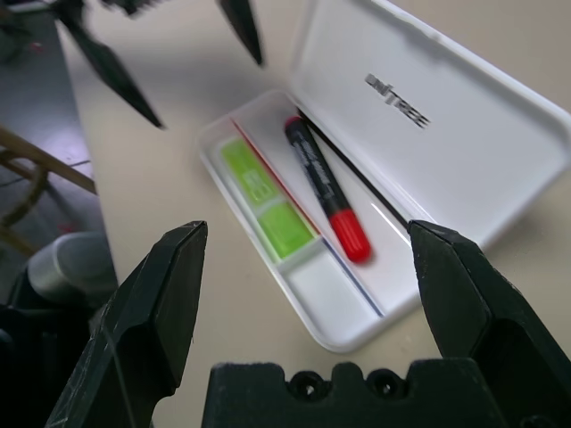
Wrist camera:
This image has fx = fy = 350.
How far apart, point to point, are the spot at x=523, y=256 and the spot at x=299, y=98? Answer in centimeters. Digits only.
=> 18.9
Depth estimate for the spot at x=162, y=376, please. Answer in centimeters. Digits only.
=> 8.7
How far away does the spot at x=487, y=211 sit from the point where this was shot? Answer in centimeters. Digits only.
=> 17.9
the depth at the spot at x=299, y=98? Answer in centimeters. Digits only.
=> 28.1
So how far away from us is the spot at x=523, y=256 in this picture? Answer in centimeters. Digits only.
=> 20.3
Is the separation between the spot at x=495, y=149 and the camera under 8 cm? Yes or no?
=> no
